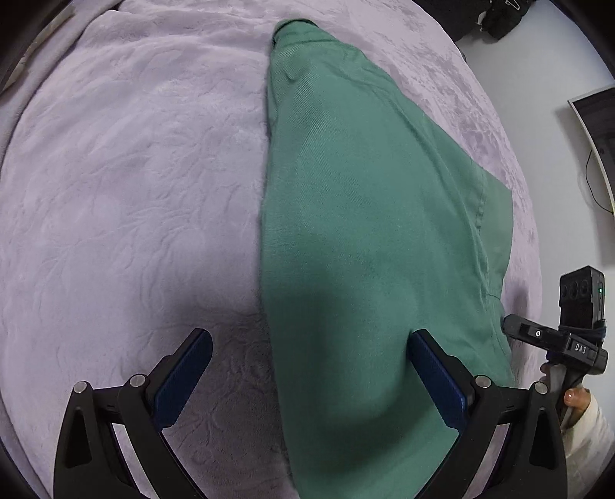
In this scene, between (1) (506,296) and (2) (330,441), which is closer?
(2) (330,441)

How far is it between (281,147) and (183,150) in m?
0.07

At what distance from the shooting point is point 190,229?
0.12m

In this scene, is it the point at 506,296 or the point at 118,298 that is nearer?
the point at 118,298

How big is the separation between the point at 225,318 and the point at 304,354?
0.05m

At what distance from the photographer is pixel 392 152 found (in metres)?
0.11

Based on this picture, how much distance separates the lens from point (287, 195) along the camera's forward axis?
3.72 inches

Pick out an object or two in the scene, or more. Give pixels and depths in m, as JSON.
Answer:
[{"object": "plush lilac blanket", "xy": [134, 172], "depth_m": 0.107}, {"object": "green garment", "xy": [368, 238], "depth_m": 0.098}]

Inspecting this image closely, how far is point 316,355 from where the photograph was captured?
3.68 inches

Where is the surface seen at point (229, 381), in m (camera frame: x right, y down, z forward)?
(-0.045, 0.068, 0.116)

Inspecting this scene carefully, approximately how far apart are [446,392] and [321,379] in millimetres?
52

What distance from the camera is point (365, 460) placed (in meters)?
0.09

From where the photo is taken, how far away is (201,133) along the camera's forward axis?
122mm

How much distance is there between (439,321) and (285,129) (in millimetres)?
140

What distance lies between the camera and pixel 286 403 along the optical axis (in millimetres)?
106

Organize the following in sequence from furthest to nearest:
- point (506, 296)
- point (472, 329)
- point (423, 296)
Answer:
point (506, 296)
point (472, 329)
point (423, 296)

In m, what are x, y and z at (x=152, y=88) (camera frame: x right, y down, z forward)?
(-0.115, -0.127, 0.108)

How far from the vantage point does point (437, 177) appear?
0.13 metres
